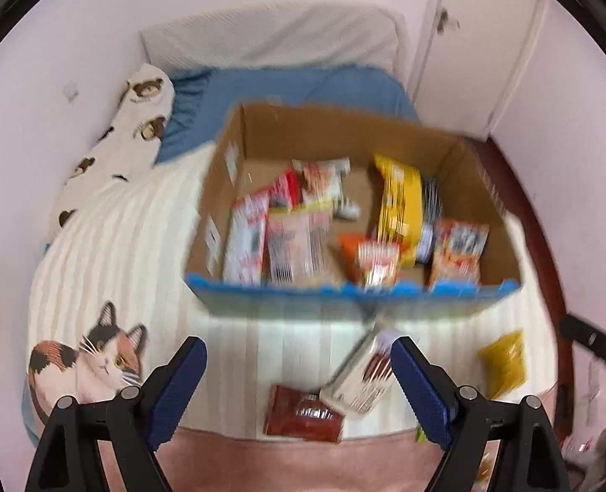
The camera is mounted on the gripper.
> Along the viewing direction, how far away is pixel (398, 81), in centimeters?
About 121 centimeters from the camera.
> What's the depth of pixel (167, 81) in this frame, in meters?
I'd estimate 1.02 meters.
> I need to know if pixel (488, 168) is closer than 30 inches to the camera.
no
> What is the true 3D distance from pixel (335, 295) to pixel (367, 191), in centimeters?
22 centimeters or so.
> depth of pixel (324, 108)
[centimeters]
Looks like 31 centimeters.
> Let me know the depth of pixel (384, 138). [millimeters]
339 millimeters, roughly.
